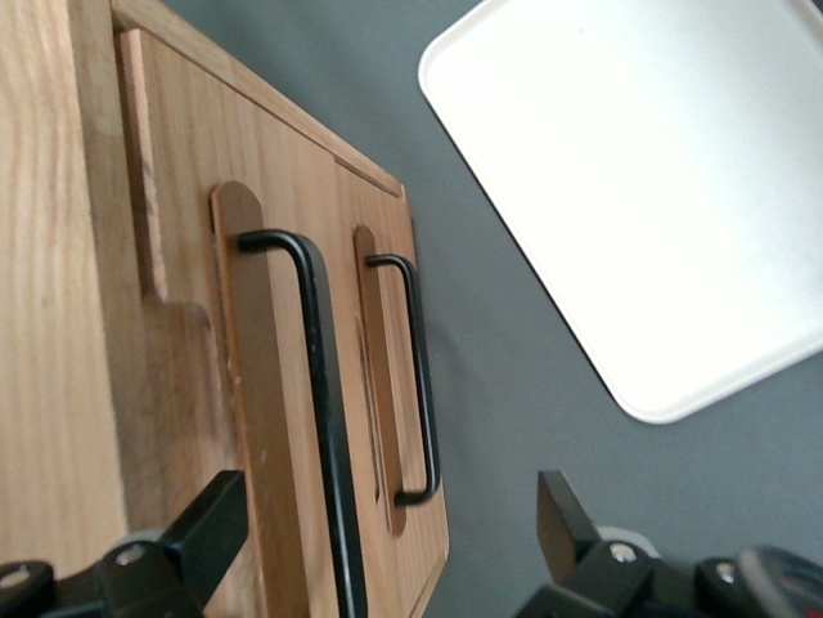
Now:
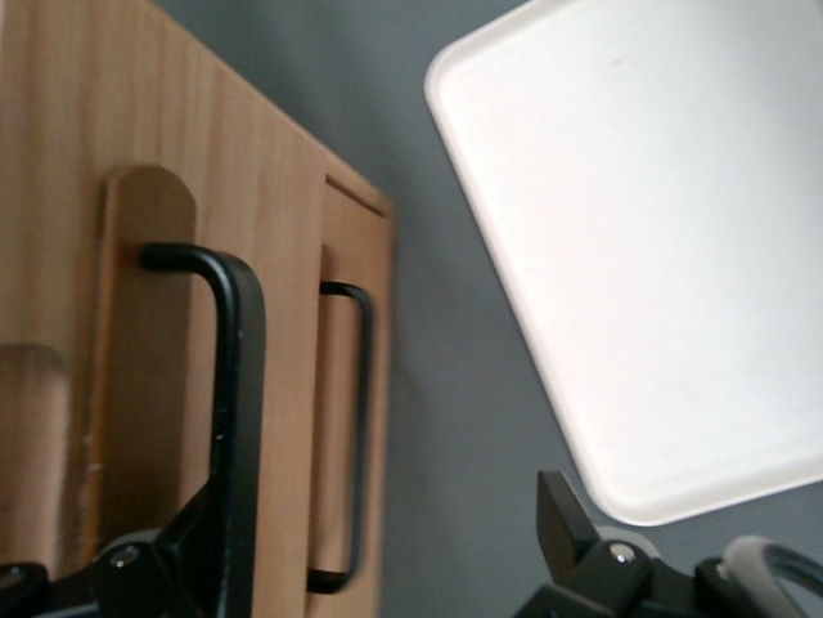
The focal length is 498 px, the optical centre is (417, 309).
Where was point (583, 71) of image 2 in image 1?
[554, 42]
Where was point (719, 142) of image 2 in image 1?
[681, 84]
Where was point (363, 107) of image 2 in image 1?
[365, 106]
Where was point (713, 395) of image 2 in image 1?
[708, 302]
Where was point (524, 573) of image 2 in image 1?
[571, 482]
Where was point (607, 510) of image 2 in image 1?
[634, 415]
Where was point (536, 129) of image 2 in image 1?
[521, 99]
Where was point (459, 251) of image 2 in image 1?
[471, 217]
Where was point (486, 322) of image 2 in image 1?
[505, 274]
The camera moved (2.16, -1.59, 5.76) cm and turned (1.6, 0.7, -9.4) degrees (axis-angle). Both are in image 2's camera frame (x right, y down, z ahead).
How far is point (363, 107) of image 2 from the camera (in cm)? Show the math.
Match in image 1: (365, 106)
Lens distortion: small
With the camera's turn undone = (365, 106) rotated by (-1.6, -0.7, 9.4) degrees = (392, 116)
Shift in x = 392 − 363 = 29 px
Pixels from centre = 392 − 417 = -25 px
Depth = (focal length × move right − pixels from centre × move ahead) ÷ shift = (498 × 2.16 − (-25) × 5.76) ÷ 29 = (1075.68 − (-144)) ÷ 29 = 1219.68 ÷ 29 = 42.1 cm
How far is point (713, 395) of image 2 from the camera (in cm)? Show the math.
Match in image 1: (708, 302)
Lens distortion: small
With the camera's turn undone = (708, 302) rotated by (-1.6, -0.7, 9.4) degrees = (696, 363)
Shift in y = 363 − 395 = -32 px
Pixels from centre = 363 − 309 = 54 px
Depth = (focal length × move down − pixels from centre × move ahead) ÷ shift = (498 × (-1.59) − 54 × 5.76) ÷ (-32) = (-791.82 − 311.04) ÷ (-32) = -1102.86 ÷ (-32) = 34.5 cm
